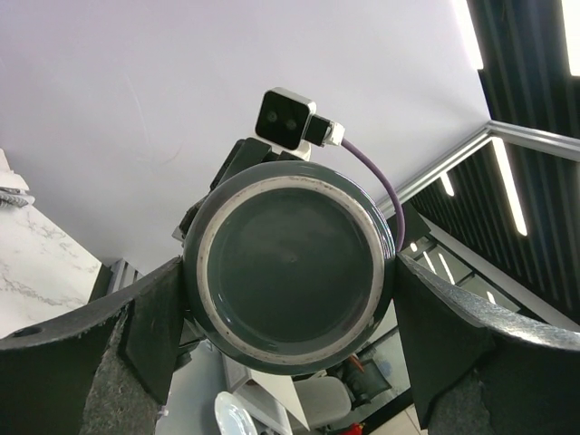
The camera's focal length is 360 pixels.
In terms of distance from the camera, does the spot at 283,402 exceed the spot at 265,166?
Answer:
yes
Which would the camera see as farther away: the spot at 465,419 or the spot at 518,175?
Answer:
spot at 518,175
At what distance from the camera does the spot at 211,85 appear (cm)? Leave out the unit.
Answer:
69
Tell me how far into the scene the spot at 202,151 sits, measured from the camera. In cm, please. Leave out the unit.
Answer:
74
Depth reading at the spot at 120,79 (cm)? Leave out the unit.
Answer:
65
